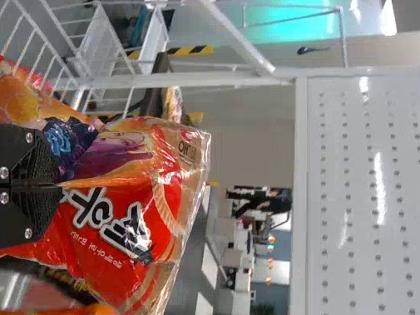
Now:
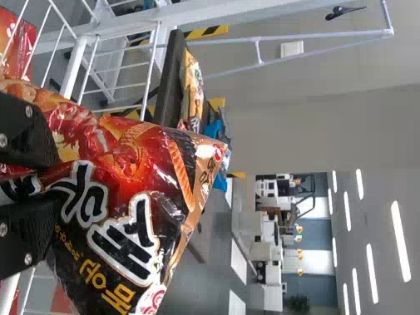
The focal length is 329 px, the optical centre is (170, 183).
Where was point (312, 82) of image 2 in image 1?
[280, 108]
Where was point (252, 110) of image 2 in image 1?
[226, 127]
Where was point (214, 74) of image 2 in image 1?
[198, 91]
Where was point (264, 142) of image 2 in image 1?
[236, 156]
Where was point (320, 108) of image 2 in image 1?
[286, 131]
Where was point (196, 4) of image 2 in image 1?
[157, 76]
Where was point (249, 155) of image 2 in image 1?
[222, 167]
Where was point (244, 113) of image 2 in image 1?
[220, 129]
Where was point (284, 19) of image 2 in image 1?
[262, 48]
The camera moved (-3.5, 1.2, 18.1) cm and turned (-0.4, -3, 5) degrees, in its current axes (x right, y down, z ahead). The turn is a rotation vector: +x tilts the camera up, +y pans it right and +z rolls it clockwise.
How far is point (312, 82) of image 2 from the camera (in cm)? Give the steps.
Match in image 1: (280, 108)
Lens distortion: small
Corrected for the turn = (280, 108) rotated by (0.4, 3, -5) degrees = (292, 94)
Parallax in x = 292 - 312 = -20 px
Pixels from centre = 292 - 170 = 122 px
Depth = (focal length × move right - pixels from centre × move ahead) / parallax = (329 × (-3.5) - 122 × 18.1) / (-20) = (-1151.5 - 2208.2) / (-20) = -3359.7 / (-20) = 168.0 cm
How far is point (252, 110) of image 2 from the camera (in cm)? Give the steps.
Match in image 1: (226, 127)
Lens distortion: small
Corrected for the turn = (226, 127) rotated by (0.4, 3, -5) degrees = (239, 119)
Parallax in x = 239 - 252 = -13 px
Pixels from centre = 239 - 170 = 69 px
Depth = (focal length × move right - pixels from centre × move ahead) / parallax = (329 × (-3.5) - 69 × 18.1) / (-13) = (-1151.5 - 1248.9) / (-13) = -2400.4 / (-13) = 184.6 cm
